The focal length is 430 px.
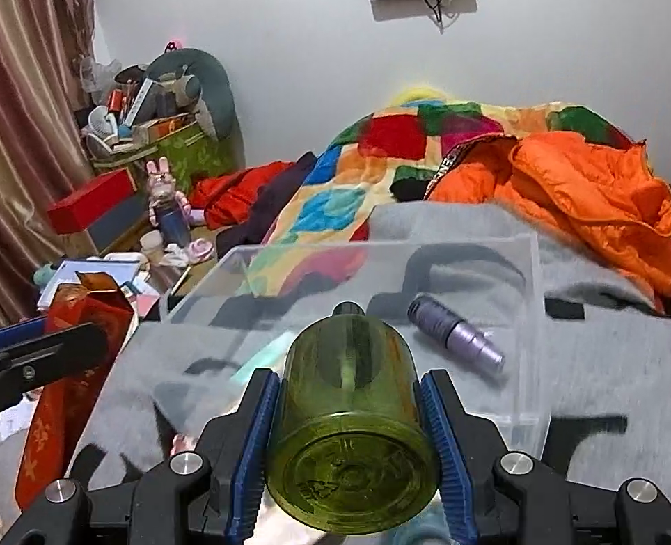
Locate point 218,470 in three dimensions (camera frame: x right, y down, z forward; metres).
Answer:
(-0.023, 0.039, 0.076)

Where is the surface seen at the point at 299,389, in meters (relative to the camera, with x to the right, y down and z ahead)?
(-0.009, 0.029, 0.104)

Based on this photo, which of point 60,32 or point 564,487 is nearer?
point 564,487

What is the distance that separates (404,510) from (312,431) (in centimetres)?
3.4

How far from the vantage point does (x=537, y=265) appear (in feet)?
0.825

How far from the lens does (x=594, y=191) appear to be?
47.2cm

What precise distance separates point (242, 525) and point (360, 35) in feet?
6.094

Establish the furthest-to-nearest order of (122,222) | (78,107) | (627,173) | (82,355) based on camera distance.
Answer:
(78,107) → (122,222) → (627,173) → (82,355)

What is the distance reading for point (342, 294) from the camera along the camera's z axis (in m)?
0.363

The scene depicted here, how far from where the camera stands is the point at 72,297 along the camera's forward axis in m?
0.164

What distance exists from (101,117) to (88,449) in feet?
6.761

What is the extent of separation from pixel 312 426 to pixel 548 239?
0.470 metres

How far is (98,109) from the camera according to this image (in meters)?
1.850

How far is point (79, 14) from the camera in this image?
1628 millimetres

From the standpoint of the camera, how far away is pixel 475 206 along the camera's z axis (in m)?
0.509

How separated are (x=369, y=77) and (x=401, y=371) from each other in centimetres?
181.6

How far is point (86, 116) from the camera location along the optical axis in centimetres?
185.4

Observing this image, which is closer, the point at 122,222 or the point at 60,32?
the point at 122,222

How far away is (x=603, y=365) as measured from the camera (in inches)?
9.85

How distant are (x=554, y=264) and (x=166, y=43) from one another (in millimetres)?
2137

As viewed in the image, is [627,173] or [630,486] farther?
[627,173]

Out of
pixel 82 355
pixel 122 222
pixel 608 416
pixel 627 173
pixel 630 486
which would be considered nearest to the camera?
pixel 630 486

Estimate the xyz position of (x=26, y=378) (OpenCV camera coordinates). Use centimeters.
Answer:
(-11.6, 3.9, 12.7)
